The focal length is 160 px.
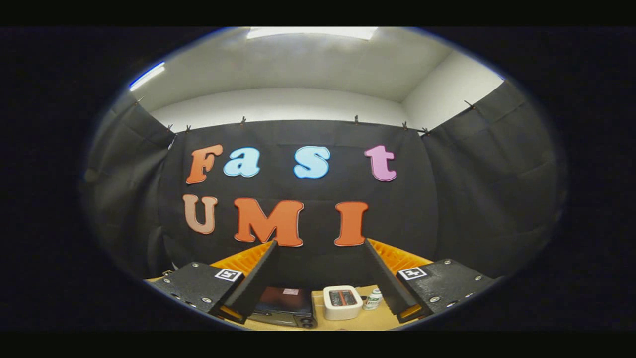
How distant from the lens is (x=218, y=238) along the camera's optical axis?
2.357ft

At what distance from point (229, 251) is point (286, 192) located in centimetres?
49.9

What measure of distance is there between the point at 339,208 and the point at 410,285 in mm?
769

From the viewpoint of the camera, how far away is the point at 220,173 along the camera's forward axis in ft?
2.72

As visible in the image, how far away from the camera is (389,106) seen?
2.05 meters

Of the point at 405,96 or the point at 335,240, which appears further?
the point at 405,96

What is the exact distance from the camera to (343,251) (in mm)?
763

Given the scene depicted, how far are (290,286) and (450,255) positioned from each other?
1043 millimetres

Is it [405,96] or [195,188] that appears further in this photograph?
[405,96]

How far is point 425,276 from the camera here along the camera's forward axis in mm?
65

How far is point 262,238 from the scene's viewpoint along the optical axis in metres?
0.74

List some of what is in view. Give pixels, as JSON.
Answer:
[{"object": "black toaster oven", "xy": [284, 307]}, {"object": "wooden table", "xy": [348, 324]}, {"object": "white boxy toaster", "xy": [343, 302]}, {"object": "small white bottle", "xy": [374, 299]}]

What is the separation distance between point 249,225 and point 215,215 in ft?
0.73

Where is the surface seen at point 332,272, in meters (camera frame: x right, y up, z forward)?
(0.052, -0.510, 0.720)

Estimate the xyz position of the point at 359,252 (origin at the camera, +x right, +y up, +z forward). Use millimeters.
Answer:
(194, -403, 770)

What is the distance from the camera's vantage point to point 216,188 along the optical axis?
0.80m

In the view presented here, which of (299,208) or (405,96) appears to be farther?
(405,96)

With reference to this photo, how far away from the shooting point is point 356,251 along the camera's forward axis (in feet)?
2.52
